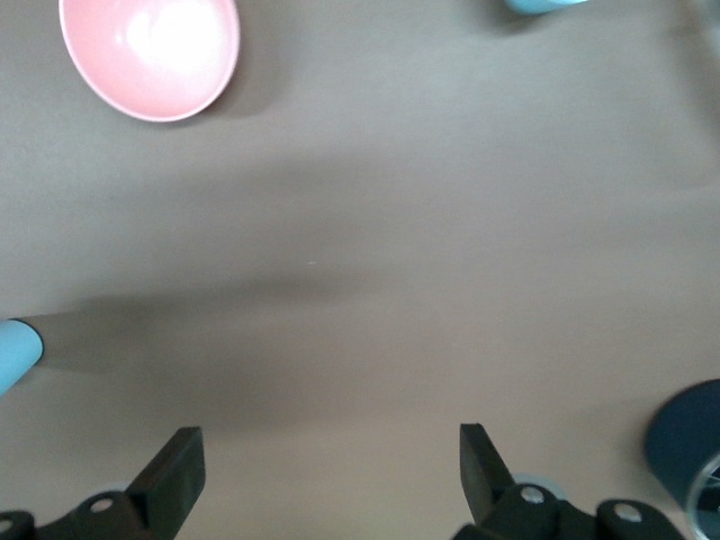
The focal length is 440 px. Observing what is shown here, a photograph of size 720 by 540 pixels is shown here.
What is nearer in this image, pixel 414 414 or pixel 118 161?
pixel 118 161

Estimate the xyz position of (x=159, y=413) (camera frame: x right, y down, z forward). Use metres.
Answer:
(-0.240, 0.167, 0.509)

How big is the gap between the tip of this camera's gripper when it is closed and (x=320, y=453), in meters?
0.40

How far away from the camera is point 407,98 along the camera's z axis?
39.1 centimetres

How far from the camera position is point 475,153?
406mm

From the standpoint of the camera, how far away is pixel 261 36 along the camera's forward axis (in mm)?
377

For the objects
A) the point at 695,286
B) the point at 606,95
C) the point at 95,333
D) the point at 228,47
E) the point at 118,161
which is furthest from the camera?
the point at 95,333

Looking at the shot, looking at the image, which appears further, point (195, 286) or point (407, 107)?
point (195, 286)

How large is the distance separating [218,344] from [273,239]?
139 mm

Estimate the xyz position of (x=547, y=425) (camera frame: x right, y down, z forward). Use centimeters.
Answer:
(21.4, 17.9, 50.3)

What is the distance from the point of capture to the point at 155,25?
36.8cm

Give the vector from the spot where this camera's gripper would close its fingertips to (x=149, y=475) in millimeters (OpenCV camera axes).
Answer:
(-47, -5, -47)

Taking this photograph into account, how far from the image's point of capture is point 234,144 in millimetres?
408

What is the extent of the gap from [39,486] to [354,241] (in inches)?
20.32

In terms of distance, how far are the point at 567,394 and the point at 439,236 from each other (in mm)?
239

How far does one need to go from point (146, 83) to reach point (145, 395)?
33.8cm

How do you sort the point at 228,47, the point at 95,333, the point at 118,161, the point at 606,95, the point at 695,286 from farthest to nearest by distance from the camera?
1. the point at 95,333
2. the point at 695,286
3. the point at 118,161
4. the point at 606,95
5. the point at 228,47

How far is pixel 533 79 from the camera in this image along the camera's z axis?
1.259 ft

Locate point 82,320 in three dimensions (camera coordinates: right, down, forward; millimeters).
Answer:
(-306, 53, 471)

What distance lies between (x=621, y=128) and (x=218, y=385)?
489mm

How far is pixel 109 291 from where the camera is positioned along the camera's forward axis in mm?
459

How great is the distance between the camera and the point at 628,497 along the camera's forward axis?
536 mm

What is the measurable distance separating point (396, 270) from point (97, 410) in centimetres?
39.0

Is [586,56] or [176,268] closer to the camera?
[586,56]

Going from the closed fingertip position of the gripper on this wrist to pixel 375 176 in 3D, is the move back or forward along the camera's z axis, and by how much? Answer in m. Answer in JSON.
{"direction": "forward", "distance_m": 0.250}

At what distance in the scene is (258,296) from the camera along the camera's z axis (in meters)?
0.46

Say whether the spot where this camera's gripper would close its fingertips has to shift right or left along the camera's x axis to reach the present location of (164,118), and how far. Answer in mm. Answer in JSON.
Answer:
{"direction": "left", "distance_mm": 154}
